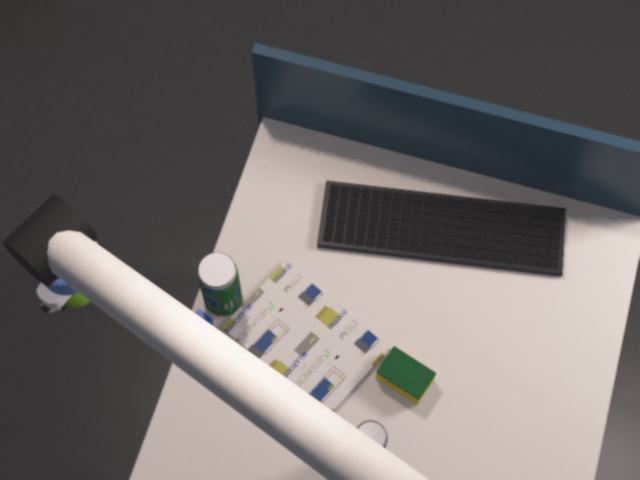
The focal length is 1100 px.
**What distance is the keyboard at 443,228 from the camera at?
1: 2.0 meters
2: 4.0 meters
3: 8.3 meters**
1

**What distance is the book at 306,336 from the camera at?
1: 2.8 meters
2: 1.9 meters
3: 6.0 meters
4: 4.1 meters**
2

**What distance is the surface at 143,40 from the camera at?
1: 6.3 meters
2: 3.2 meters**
2

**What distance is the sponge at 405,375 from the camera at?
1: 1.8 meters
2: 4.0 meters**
1

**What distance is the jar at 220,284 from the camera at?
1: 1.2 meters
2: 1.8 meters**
2

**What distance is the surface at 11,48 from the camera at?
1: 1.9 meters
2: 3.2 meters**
2

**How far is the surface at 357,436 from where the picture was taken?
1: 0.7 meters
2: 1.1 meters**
2

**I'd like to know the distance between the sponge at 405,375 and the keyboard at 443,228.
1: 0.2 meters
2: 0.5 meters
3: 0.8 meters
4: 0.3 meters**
4

